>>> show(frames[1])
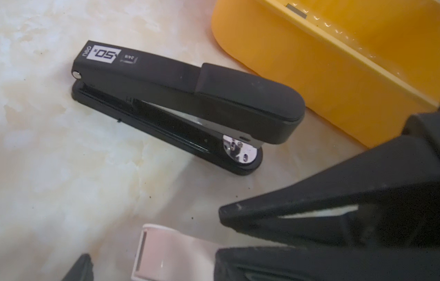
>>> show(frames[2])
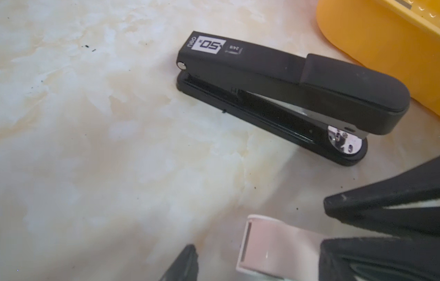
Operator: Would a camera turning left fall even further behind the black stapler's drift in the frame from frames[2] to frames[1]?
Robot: no
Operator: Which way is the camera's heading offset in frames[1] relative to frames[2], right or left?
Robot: right
